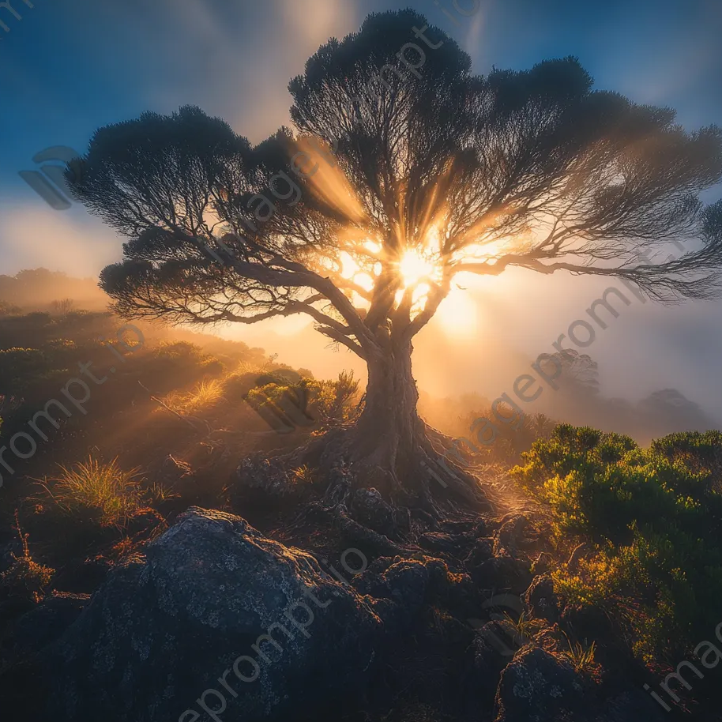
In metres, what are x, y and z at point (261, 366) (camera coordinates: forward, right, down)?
(18.95, -5.42, 0.21)

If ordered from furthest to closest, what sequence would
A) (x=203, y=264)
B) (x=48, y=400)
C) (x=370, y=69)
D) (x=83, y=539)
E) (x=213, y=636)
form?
(x=48, y=400) → (x=203, y=264) → (x=370, y=69) → (x=83, y=539) → (x=213, y=636)

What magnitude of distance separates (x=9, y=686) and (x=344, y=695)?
2.63 metres

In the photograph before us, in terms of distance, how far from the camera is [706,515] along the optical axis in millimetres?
4856

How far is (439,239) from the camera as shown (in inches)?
309

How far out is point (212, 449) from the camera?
8.21 m

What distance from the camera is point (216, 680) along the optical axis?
247 cm

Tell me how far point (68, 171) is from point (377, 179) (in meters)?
6.24

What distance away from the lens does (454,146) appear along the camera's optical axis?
6679mm

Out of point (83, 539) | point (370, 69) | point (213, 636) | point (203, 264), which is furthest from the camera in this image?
point (203, 264)

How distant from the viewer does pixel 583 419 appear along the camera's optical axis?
133 ft

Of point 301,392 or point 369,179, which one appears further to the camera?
point 301,392

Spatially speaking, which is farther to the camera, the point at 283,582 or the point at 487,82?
the point at 487,82

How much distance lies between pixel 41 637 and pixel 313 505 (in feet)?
12.4

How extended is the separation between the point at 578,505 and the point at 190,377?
1424cm

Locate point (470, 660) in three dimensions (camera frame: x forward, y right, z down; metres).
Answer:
(3.44, 1.07, 2.90)

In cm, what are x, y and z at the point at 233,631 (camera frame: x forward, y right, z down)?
(257, -91, 193)

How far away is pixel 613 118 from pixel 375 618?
965cm

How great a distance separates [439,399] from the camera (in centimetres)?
2964

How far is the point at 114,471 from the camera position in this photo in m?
7.11

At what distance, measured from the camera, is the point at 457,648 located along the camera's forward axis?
3.70 m

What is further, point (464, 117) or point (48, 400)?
point (48, 400)

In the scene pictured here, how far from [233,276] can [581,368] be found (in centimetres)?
4834
